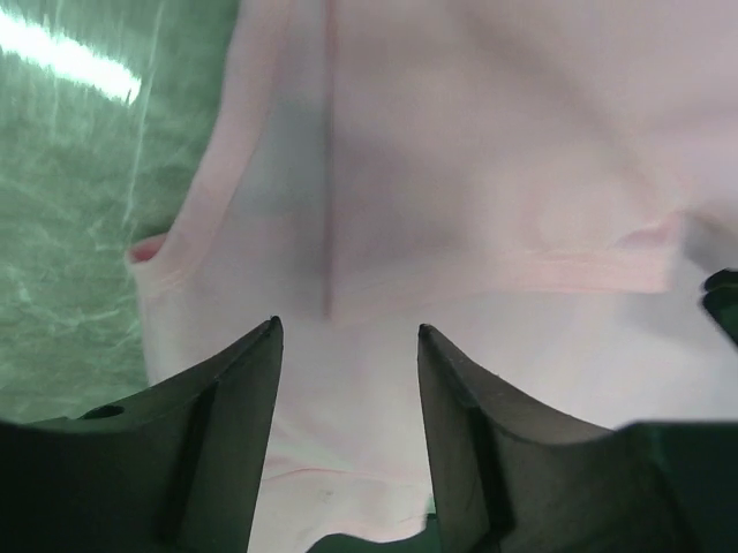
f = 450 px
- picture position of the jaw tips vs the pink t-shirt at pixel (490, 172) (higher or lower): lower
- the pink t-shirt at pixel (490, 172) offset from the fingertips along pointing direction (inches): 2.6
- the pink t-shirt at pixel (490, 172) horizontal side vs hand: right
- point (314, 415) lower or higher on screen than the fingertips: lower
